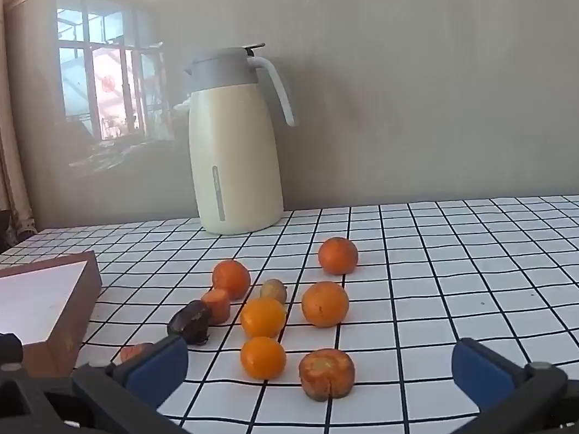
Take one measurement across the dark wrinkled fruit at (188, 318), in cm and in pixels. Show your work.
Physical size ≈ 2.9 cm
Opposite edges: (176, 312), (208, 329)
Apparent size = sqrt((208 - 176)^2 + (329 - 312)^2) = 36 px
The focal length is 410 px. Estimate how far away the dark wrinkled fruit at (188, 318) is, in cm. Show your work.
Distance = focal length * physical size / apparent size = 410 * 2.9 / 36 = 33.0 cm
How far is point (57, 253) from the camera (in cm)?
58.1
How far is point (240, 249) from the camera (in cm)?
53.1
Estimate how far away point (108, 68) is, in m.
0.654
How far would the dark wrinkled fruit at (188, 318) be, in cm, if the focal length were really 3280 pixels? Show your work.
Distance = focal length * physical size / apparent size = 3280 * 2.9 / 36 = 264.2 cm
